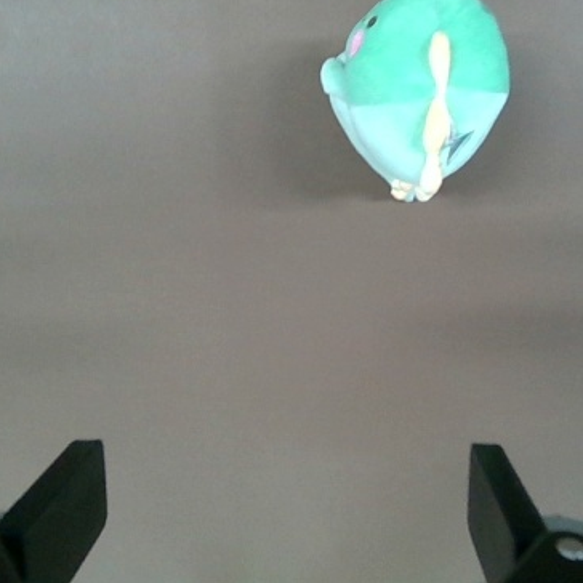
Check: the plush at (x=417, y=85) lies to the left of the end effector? no
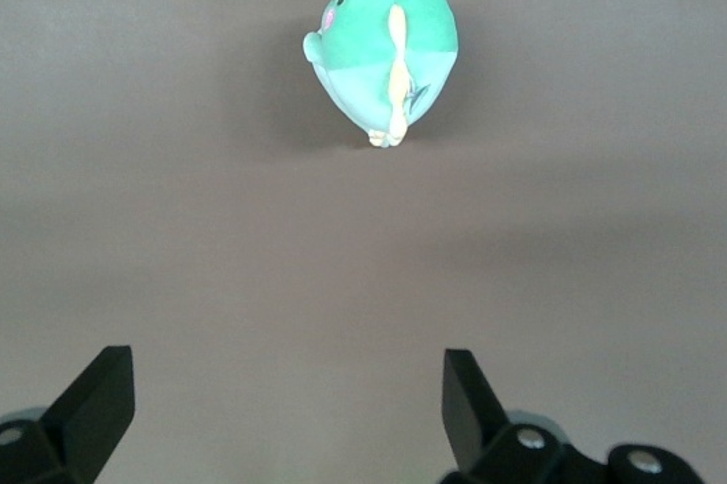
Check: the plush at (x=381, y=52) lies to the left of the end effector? no
